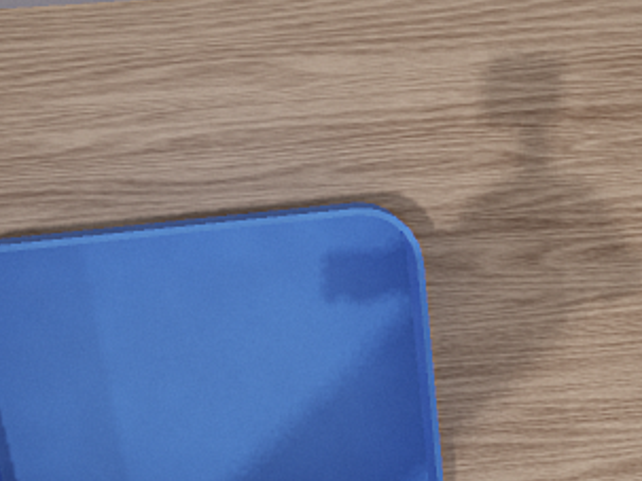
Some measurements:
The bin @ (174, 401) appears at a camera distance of fourteen inches.
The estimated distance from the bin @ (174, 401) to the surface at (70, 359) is two inches.
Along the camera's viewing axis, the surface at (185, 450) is fifteen inches out.
